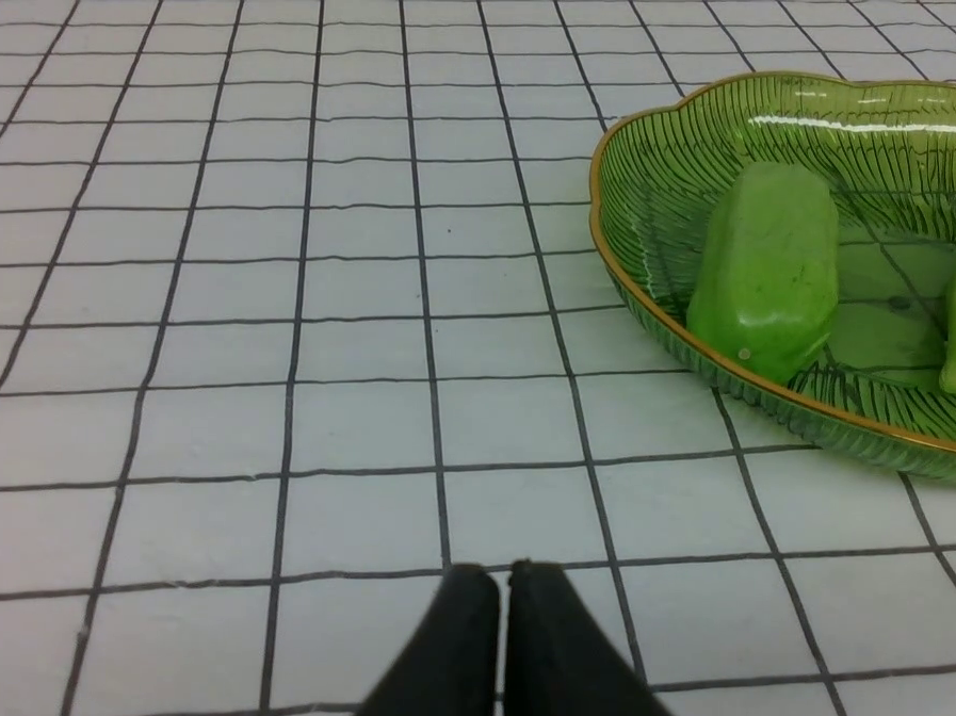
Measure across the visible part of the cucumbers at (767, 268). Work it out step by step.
Actual span ~ 4.7 cm
Endpoints: (703, 252), (837, 286)
Apparent span = sqrt((837 - 703)**2 + (286 - 252)**2) = 138 px
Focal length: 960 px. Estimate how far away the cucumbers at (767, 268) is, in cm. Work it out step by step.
Depth = focal length * actual span / apparent span = 960 * 4.7 / 138 = 32.7 cm
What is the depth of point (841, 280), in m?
0.386
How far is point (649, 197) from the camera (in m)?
0.407
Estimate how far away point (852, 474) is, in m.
0.311
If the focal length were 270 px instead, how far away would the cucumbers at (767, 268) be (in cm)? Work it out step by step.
Depth = focal length * actual span / apparent span = 270 * 4.7 / 138 = 9.2 cm
